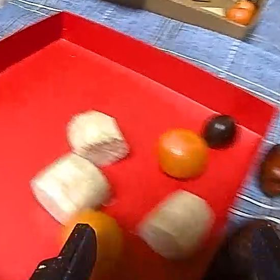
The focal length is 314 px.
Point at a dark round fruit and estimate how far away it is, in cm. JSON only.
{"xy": [220, 130], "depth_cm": 23.1}
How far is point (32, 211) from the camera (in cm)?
17.5
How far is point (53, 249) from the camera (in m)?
0.162
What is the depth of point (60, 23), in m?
0.292
